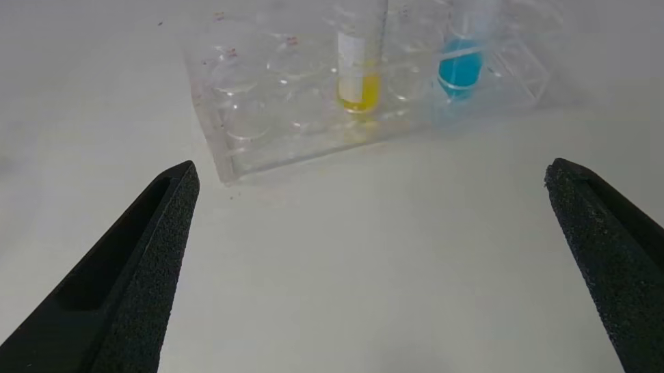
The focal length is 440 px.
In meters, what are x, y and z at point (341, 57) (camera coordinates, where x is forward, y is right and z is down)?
(0.256, 0.006, -0.075)

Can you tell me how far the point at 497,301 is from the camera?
25.8 centimetres

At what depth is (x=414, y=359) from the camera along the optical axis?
24.1 centimetres

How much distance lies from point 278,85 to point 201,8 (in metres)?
0.121

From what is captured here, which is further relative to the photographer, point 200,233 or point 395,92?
point 395,92

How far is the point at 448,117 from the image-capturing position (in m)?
0.330

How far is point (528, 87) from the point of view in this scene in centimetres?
34.3

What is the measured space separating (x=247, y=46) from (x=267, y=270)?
19.7 cm

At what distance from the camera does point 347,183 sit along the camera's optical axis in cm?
30.0

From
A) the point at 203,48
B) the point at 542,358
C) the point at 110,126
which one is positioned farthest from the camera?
the point at 203,48

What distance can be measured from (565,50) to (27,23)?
461mm

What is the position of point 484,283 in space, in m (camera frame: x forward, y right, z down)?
(0.263, 0.092, 0.059)

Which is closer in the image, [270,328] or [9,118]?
[270,328]

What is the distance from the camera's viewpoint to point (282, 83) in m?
0.343

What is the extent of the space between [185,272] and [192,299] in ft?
0.059

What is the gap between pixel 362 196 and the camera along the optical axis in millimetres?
295

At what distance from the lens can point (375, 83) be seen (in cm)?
27.4

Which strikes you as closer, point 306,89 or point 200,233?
point 200,233

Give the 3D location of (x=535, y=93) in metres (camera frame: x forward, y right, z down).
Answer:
(0.340, 0.159, -0.072)

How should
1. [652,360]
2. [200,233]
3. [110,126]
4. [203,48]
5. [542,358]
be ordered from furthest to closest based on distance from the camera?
[203,48] → [110,126] → [200,233] → [542,358] → [652,360]

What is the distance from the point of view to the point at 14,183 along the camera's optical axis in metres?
0.298

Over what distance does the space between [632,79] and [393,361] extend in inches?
11.90

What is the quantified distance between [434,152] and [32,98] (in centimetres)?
30.5
